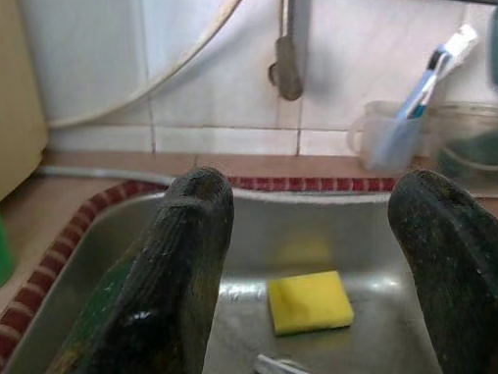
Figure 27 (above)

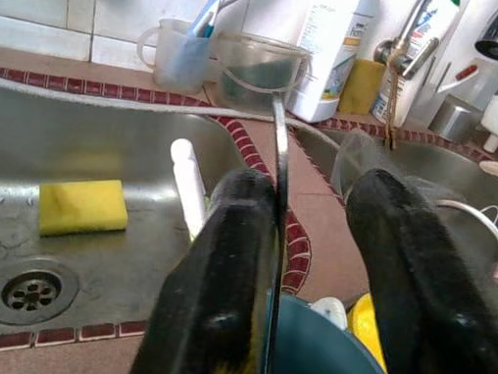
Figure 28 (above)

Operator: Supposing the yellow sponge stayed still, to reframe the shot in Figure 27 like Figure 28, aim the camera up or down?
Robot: Down.
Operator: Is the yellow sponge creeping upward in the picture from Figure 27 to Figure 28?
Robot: Yes.
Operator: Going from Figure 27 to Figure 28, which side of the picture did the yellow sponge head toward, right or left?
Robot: Left.
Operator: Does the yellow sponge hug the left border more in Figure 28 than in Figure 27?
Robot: Yes.
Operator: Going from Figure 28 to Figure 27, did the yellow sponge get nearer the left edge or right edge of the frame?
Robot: Right edge.
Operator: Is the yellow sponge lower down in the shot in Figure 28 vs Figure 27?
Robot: No.
